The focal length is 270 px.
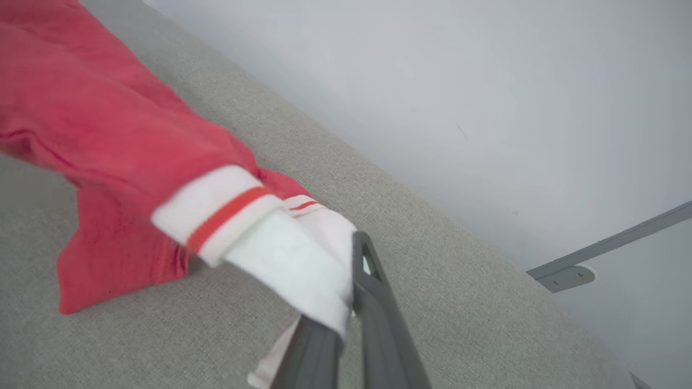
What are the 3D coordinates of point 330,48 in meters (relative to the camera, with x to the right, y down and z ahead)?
(-0.020, -0.212, 0.390)

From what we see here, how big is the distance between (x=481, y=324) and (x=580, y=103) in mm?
259

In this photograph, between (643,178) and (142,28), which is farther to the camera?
(142,28)

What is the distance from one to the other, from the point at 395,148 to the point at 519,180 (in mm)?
191

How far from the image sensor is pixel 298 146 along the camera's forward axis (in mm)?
334

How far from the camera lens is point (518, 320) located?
0.914ft

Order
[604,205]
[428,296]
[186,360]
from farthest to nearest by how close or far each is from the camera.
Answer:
[604,205] → [428,296] → [186,360]

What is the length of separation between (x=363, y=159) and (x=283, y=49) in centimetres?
24.0

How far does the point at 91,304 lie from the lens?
0.643 ft

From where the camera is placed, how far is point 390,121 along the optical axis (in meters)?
0.42

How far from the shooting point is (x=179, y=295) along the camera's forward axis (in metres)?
0.21

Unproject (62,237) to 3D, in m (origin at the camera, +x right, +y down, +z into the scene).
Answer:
(-0.242, 0.037, 0.221)

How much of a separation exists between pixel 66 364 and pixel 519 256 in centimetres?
59.9

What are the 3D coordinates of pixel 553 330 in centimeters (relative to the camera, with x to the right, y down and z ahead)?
(23.0, 15.0, 28.5)

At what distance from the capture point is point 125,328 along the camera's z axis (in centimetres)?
19.8

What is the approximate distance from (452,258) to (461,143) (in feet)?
0.59

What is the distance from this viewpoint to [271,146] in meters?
0.32

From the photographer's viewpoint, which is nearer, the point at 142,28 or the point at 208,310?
the point at 208,310

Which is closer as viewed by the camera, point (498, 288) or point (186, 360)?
point (186, 360)

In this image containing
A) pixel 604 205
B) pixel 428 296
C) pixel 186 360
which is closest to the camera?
pixel 186 360

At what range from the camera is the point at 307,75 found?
17.44 inches

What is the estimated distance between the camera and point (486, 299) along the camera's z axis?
0.924 feet

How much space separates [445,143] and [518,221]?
0.18 m
